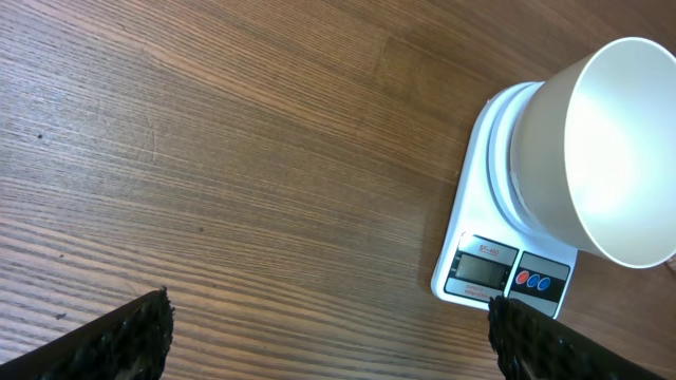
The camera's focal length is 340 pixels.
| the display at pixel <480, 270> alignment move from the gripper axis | right by 0.12 m, down by 0.12 m |
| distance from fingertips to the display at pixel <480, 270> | 0.24 m |
